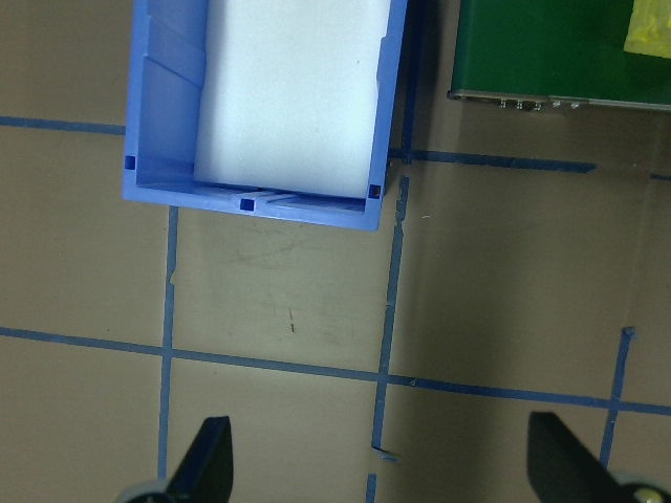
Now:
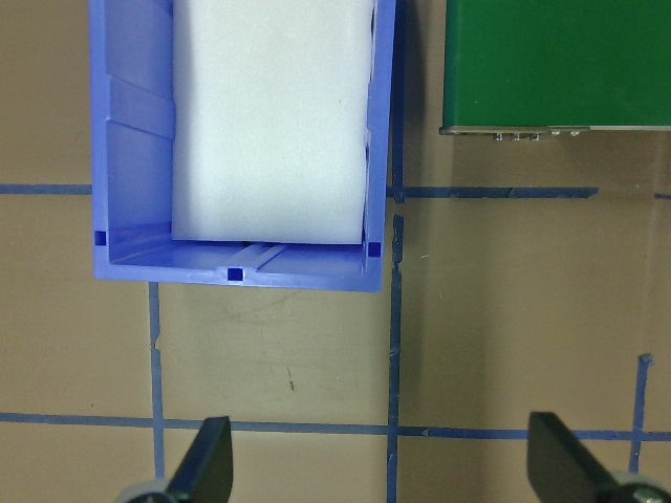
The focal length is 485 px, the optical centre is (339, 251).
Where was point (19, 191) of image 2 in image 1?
[59, 127]
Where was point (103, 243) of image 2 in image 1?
[132, 167]
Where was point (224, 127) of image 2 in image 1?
[250, 78]
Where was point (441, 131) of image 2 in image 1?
[449, 95]
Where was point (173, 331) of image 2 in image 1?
[188, 268]
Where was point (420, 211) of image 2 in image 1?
[426, 173]
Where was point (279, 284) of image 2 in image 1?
[286, 216]
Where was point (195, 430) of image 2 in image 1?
[200, 362]
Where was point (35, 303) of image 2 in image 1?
[64, 232]
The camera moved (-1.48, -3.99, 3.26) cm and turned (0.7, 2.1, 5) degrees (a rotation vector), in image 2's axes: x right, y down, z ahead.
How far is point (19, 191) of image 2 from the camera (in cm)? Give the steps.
Match in image 1: (59, 127)
Lens distortion: small
With the camera's turn undone = (59, 127) rotated by (-0.7, -2.1, -5) degrees = (26, 157)
Shift in y = 157 − 191 = -34 px
Pixels from centre = 157 − 251 = -94 px
Depth = (focal length × move down − pixels from centre × move ahead) ÷ shift = (485 × (-3.99) − (-94) × 3.26) ÷ (-34) = (-1935.15 − (-306.44)) ÷ (-34) = -1628.71 ÷ (-34) = 47.9 cm
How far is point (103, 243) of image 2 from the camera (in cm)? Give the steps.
Match in image 1: (132, 167)
Lens distortion: small
With the camera's turn undone = (132, 167) rotated by (-0.7, -2.1, -5) degrees = (105, 191)
Shift in y = 191 − 243 = -52 px
Pixels from centre = 191 − 251 = -60 px
Depth = (focal length × move down − pixels from centre × move ahead) ÷ shift = (485 × (-3.99) − (-60) × 3.26) ÷ (-52) = (-1935.15 − (-195.6)) ÷ (-52) = -1739.55 ÷ (-52) = 33.5 cm
